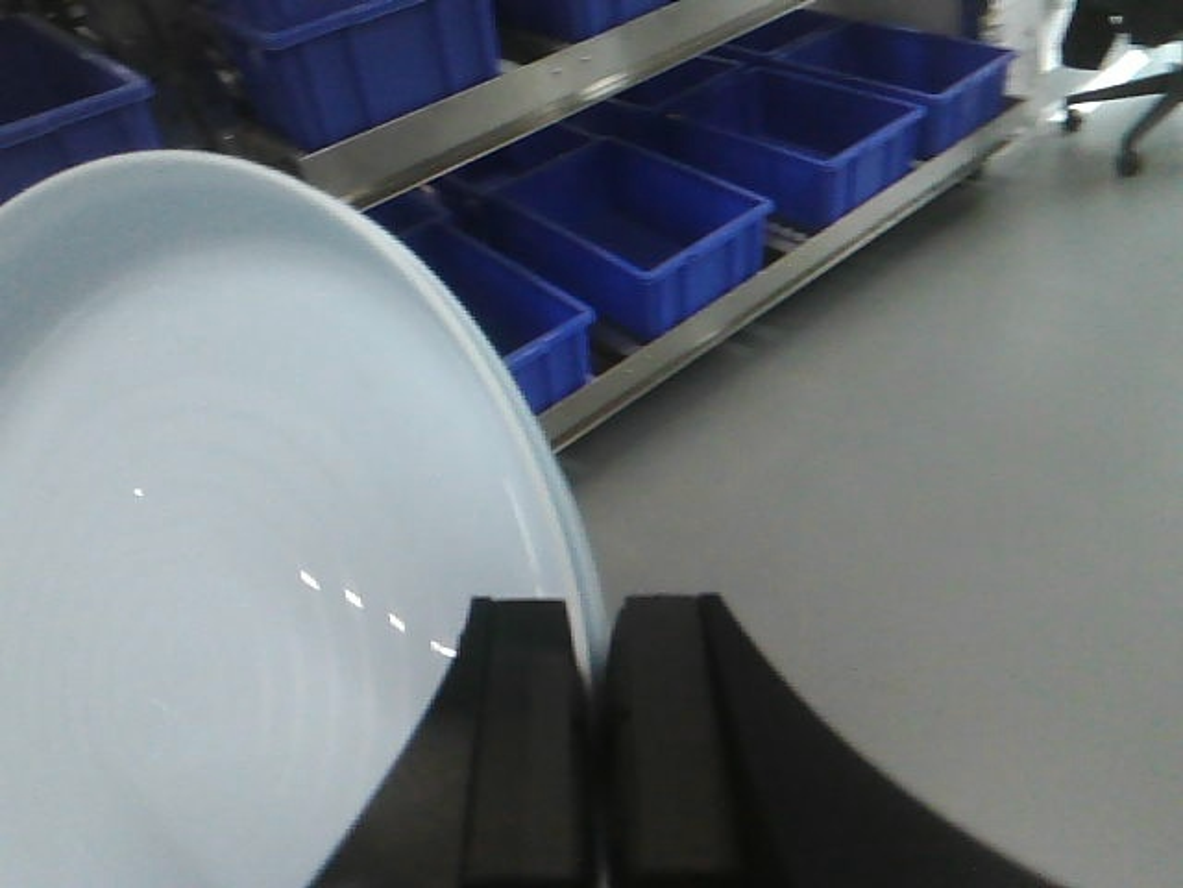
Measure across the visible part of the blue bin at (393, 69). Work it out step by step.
Actual span ≈ 34.0 cm
Edges: (244, 85), (496, 58)
Span in pixels = √((496 - 244)² + (85 - 58)²) = 253 px
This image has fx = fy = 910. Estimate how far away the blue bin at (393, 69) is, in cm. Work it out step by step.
Distance = focal length × actual span / span in pixels = 910 × 34.0 / 253 = 122.3 cm
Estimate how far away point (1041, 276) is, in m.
2.122
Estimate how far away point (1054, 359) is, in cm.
184.9
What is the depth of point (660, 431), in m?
1.939
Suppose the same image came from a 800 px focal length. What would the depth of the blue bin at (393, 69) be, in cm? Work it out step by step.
Distance = focal length × actual span / span in pixels = 800 × 34.0 / 253 = 107.5 cm
